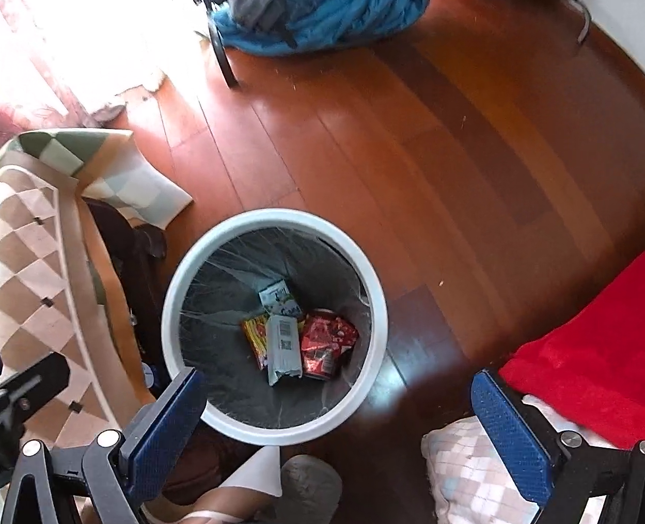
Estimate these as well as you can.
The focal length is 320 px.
[request] Estimate depth: the point at x=79, y=252.
[reply] approximately 343 mm
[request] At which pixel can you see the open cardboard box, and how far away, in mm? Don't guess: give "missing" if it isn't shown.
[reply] missing
[request] How far does the camera sit from the point at x=517, y=96?
[reply] approximately 655 mm
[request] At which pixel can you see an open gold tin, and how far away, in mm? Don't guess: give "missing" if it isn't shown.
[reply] missing
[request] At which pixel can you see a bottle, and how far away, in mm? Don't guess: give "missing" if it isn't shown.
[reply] missing
[request] Depth estimate for the barcoded white box, please. Don't guess: give "missing" if it isn't shown.
[reply] approximately 481 mm
